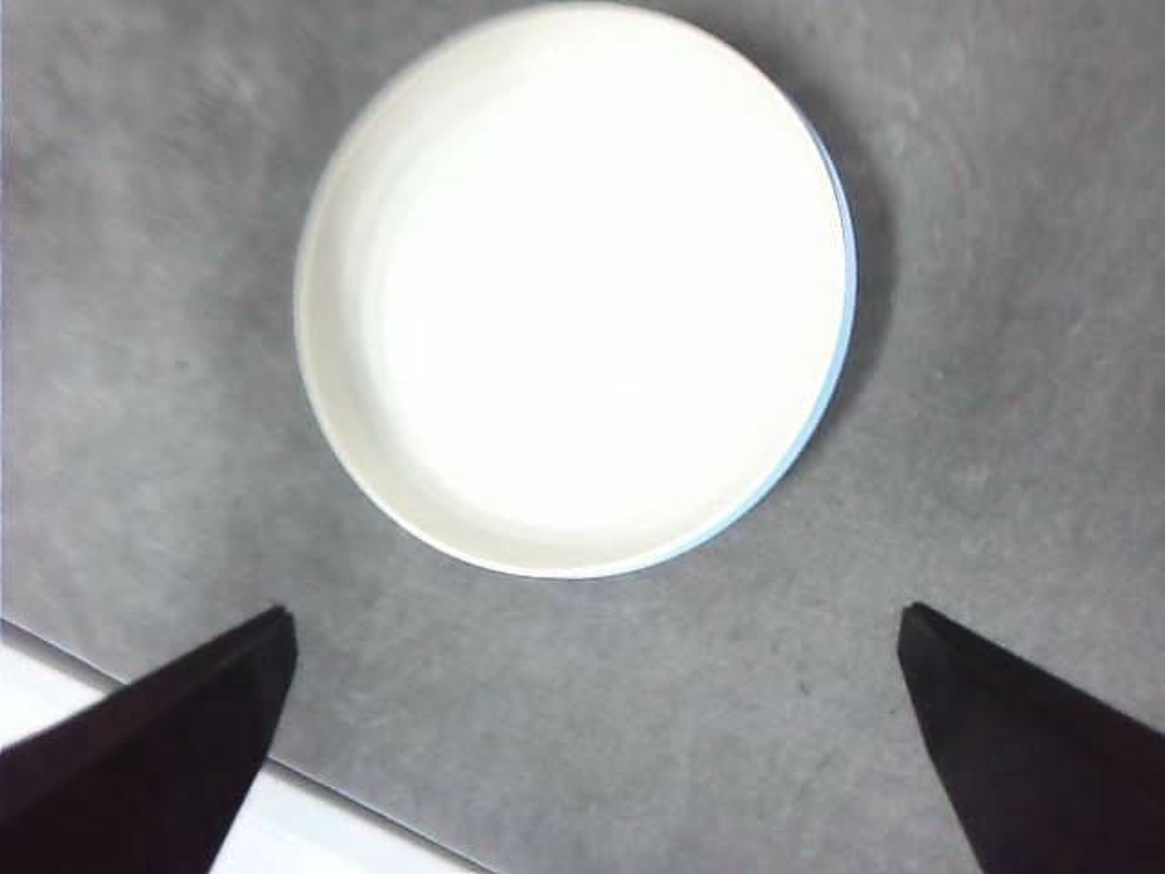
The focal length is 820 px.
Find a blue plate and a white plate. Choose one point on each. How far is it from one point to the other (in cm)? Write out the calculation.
Blue plate: pixel (829, 374), depth ≈ 26.2 cm
White plate: pixel (574, 281), depth ≈ 31.8 cm
Offset across the image ≈ 9.2 cm
Depth offset = 31.8 − 26.2 = 5.6 cm
Distance = √(offset across the image² + depth offset²) = √(9.2² + 5.6²) = 10.8 cm
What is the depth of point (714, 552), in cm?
29.8
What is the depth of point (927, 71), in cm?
28.2
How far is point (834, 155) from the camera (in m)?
0.293
